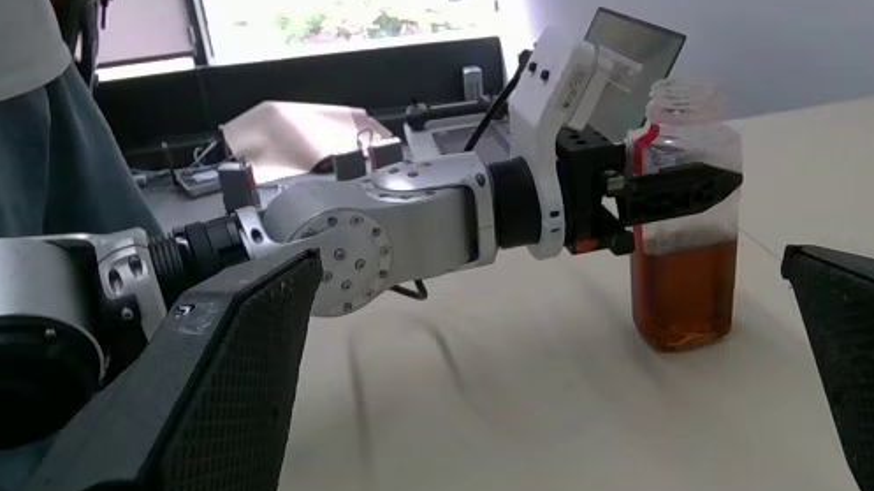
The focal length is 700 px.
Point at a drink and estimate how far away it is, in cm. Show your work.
Position in the image: (681, 287)
Edges: (634, 300), (732, 293)
Size in pixels = √((732 − 634)² + (300 − 293)²) = 98 px
True size ≈ 5.8 cm
Depth = focal length × true size / size in pixels = 700 × 5.8 / 98 = 41.4 cm
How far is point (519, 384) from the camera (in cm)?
39.2
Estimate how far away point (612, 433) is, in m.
0.35
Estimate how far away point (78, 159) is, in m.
0.86
